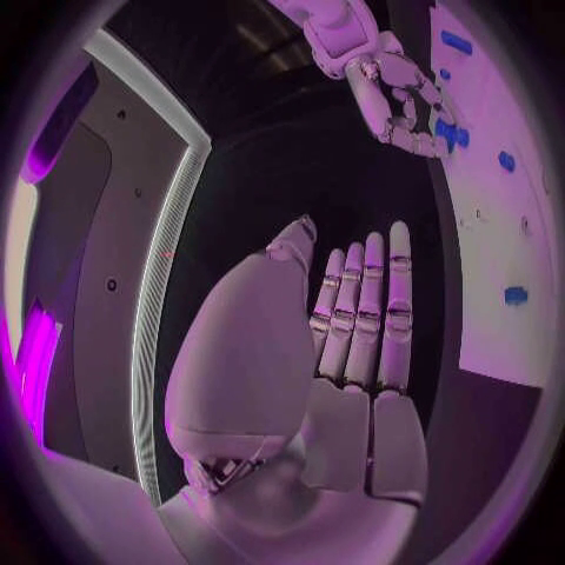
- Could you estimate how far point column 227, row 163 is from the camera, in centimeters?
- Roughly 106.4 cm from the viewpoint.
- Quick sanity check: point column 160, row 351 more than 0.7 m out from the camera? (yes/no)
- yes
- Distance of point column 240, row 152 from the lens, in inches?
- Approximately 39.7 in.
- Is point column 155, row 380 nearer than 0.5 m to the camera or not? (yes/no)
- no
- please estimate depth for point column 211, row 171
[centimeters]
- 118.1 cm or so.
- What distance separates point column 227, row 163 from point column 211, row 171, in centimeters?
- About 23.3 cm.
